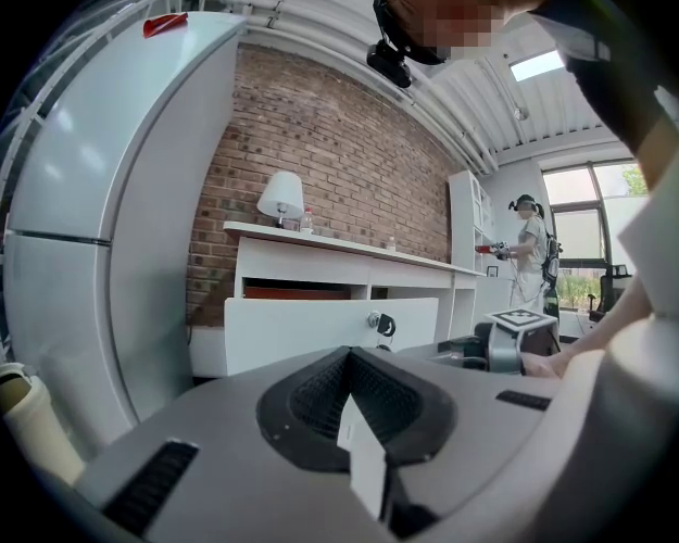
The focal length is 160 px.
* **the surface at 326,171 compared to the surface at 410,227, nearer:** surface at 326,171
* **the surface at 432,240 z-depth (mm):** 1448
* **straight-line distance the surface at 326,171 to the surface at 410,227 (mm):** 807
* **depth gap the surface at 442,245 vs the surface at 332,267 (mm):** 1164
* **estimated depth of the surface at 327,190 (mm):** 936
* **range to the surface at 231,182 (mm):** 693
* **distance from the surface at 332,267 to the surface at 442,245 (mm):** 1622
